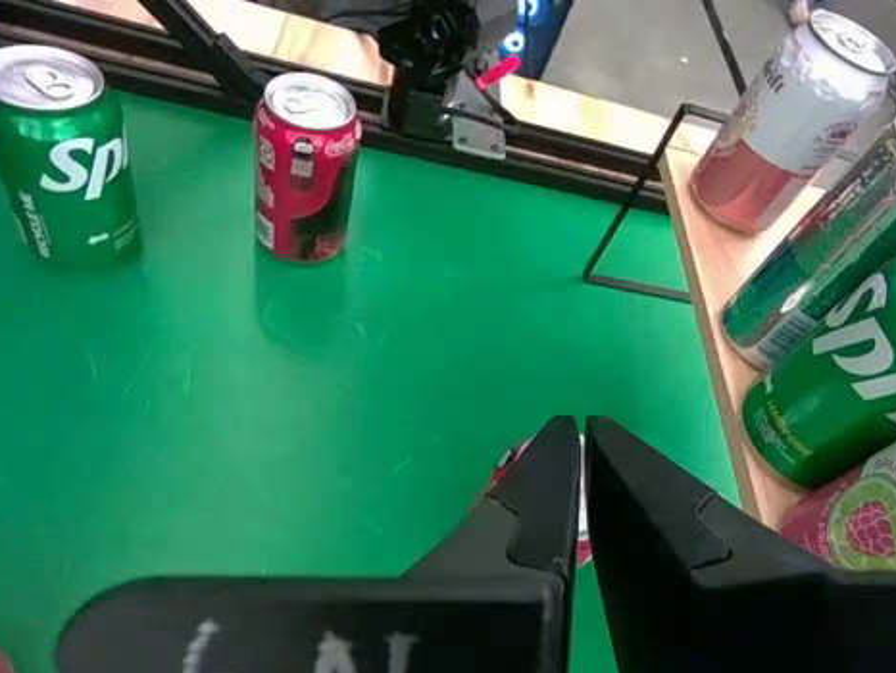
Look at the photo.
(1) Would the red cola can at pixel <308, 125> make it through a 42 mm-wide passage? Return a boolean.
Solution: False
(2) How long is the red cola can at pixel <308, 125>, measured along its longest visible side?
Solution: 126 mm
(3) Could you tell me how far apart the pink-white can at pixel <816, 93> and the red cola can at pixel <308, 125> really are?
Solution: 287 mm
